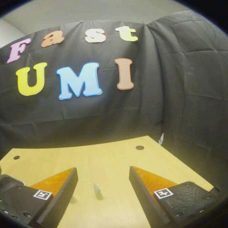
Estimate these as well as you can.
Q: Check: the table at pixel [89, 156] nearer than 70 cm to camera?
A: yes
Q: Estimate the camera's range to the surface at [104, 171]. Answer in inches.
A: roughly 17.1 in
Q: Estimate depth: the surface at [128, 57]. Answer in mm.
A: roughly 925 mm
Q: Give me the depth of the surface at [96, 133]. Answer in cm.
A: roughly 87.8 cm
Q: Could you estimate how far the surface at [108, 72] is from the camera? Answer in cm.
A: roughly 86.6 cm
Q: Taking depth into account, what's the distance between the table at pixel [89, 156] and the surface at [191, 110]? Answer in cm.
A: roughly 83.4 cm
